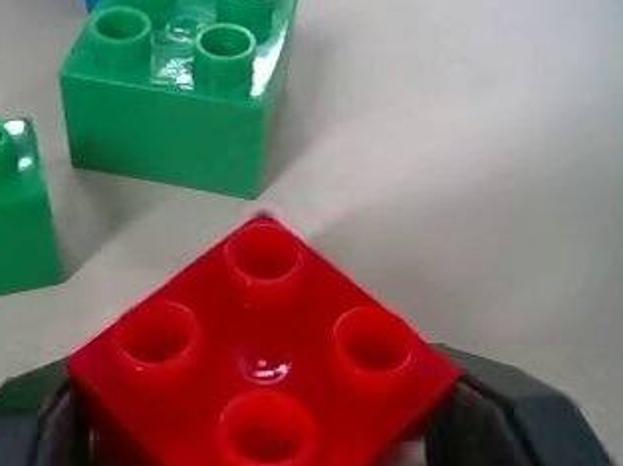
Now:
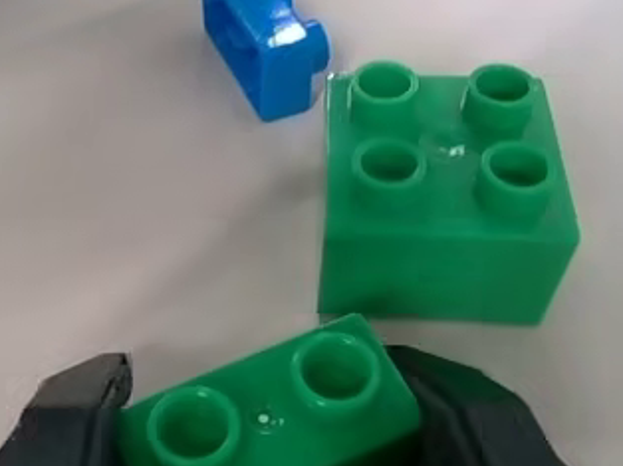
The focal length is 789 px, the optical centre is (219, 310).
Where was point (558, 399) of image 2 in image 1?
hidden
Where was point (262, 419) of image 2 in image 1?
moved
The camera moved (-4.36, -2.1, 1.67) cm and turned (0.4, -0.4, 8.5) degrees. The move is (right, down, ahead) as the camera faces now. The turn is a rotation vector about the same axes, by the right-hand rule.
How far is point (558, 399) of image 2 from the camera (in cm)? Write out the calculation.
Same point in image 1: hidden, so can't triangulate
Estimated depth ≈ 10.2 cm
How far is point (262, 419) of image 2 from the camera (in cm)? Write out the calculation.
Same point in image 1: it moved, so can't triangulate
Estimated depth ≈ 8.1 cm
